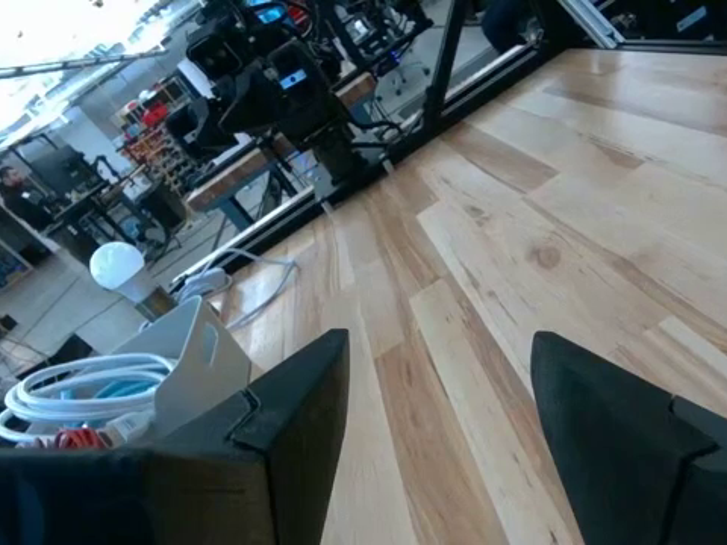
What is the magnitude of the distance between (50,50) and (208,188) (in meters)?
3.564

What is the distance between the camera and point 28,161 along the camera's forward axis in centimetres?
443.6

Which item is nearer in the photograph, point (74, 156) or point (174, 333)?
point (174, 333)

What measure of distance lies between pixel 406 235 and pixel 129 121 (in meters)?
4.753

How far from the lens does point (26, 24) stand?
4144 millimetres

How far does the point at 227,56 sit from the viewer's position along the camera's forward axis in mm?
536

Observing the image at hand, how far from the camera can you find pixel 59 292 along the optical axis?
15.404ft

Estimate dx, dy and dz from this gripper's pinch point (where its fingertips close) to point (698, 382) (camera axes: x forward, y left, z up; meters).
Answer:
(0.110, -0.140, -0.032)

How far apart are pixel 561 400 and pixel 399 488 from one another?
21.7cm

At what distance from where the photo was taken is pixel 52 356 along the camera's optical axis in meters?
3.991

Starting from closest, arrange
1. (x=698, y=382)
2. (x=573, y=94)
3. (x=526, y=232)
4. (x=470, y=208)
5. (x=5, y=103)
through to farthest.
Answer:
(x=698, y=382), (x=526, y=232), (x=470, y=208), (x=573, y=94), (x=5, y=103)

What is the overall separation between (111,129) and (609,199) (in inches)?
196.20

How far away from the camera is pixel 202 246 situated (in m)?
4.560

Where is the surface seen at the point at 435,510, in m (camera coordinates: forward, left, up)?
(0.252, -0.038, -0.125)

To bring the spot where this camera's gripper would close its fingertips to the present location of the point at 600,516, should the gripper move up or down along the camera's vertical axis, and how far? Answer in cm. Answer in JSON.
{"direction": "down", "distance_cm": 1.8}

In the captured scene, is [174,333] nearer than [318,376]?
No

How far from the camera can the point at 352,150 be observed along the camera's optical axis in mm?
727

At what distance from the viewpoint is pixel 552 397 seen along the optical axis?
89mm

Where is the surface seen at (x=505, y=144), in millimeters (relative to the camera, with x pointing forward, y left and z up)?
(558, -164, 148)

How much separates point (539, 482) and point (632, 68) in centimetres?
48.5

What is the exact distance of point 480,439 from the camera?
269 millimetres

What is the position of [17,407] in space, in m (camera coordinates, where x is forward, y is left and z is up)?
(0.385, 0.259, -0.102)

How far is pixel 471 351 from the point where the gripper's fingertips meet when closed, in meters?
0.229

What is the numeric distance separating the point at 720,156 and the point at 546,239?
0.434ft

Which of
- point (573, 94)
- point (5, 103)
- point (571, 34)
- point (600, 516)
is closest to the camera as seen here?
point (600, 516)

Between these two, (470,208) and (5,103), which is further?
(5,103)

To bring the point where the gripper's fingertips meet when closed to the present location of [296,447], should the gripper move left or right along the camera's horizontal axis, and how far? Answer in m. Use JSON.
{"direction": "left", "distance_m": 0.028}
